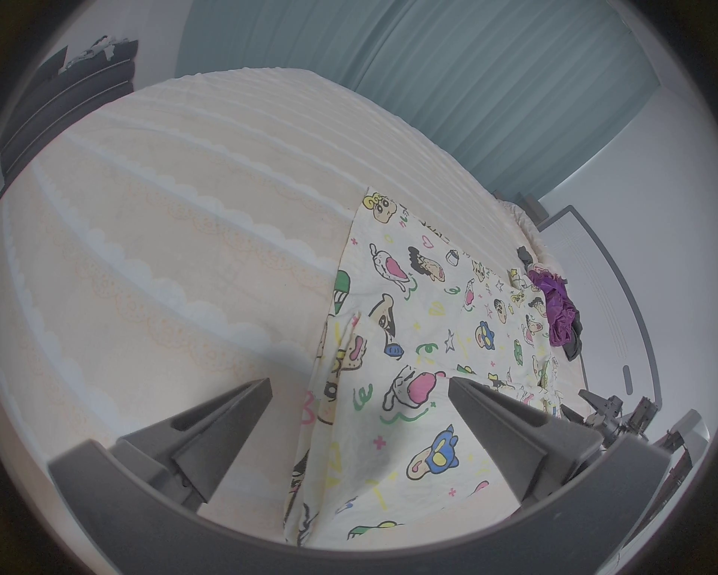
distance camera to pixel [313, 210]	17.8 cm
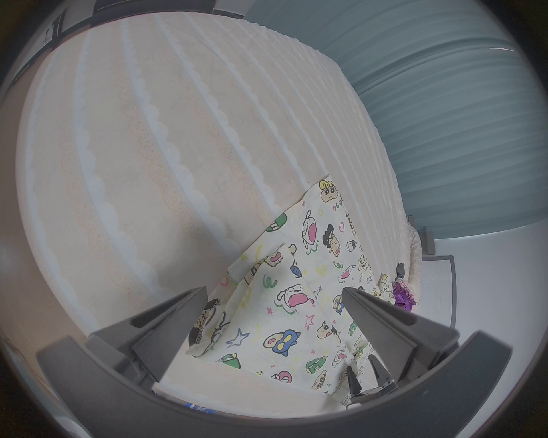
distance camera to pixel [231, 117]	16.6 cm
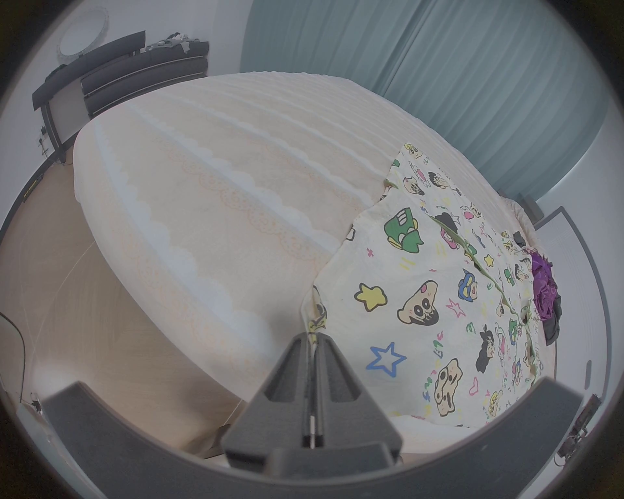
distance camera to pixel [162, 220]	9.5 cm
